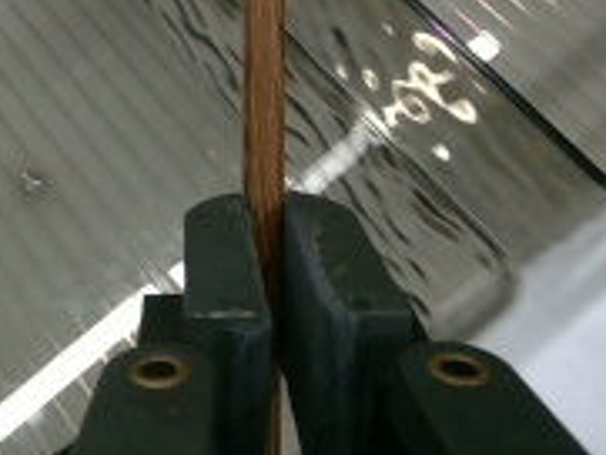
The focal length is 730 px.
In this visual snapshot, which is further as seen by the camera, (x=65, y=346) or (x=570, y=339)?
(x=570, y=339)

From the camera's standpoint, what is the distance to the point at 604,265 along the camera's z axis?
0.264 m

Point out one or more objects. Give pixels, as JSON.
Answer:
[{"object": "wooden chopstick", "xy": [266, 5]}]

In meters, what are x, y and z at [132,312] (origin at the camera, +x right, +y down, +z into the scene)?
(-0.058, 0.029, 0.239)

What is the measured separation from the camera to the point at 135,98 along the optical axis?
0.869 ft

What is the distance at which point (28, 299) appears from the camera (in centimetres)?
23.7

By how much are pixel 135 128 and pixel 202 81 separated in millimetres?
31

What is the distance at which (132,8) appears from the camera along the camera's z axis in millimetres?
277

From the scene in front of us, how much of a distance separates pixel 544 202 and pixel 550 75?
3.55 inches

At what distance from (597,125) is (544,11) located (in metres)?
0.051

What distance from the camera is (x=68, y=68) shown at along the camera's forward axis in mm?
267

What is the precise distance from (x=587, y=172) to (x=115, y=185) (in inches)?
5.93

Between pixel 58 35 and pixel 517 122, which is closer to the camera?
pixel 517 122

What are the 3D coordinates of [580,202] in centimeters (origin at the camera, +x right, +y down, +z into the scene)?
(7.1, -0.7, 20.1)

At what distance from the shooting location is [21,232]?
0.803 ft

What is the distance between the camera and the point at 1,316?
23.5 cm

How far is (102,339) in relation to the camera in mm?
236
